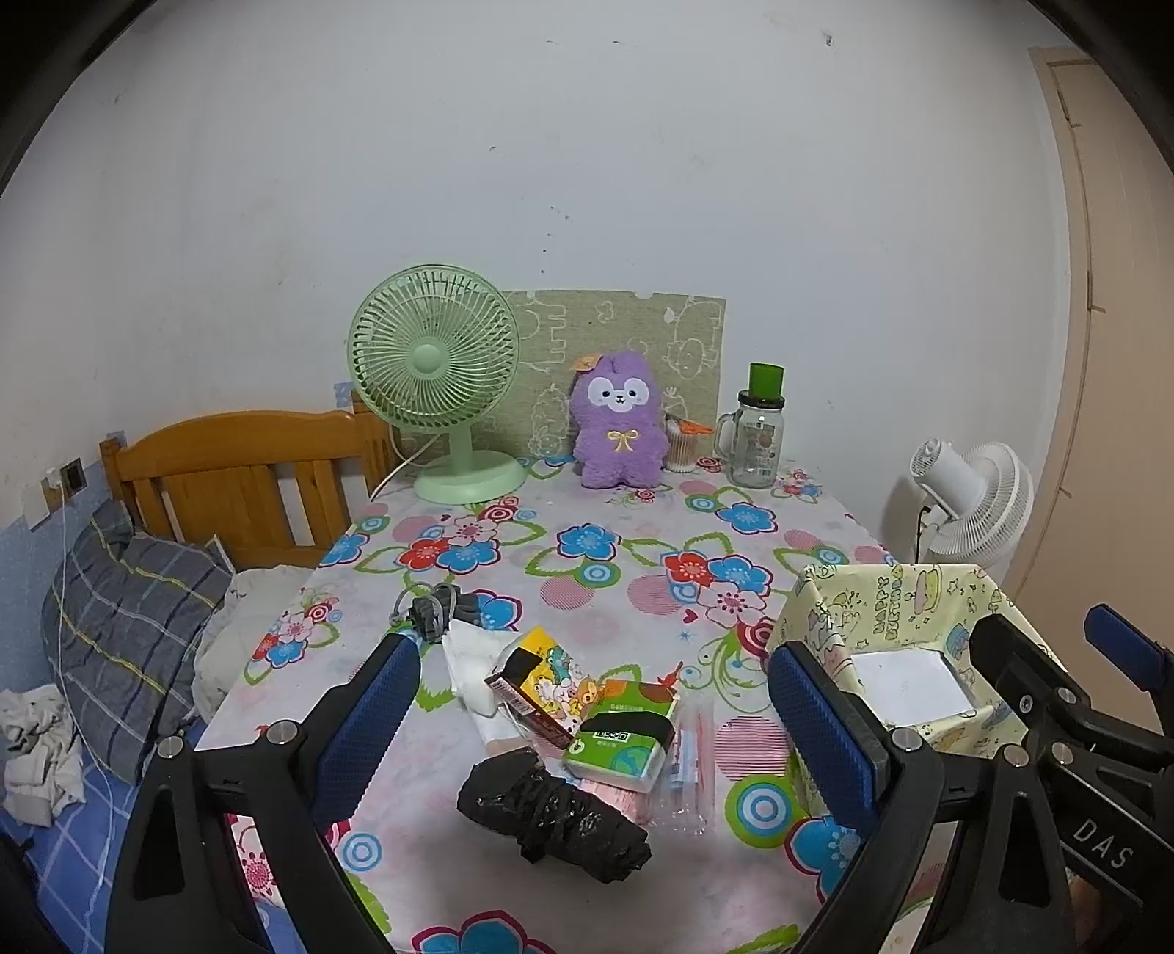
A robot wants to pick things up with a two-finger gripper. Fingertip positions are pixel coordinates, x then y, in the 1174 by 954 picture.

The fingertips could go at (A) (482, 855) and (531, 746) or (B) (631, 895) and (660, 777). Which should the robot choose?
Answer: A

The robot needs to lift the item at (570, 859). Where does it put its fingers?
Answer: [[518, 852], [547, 759]]

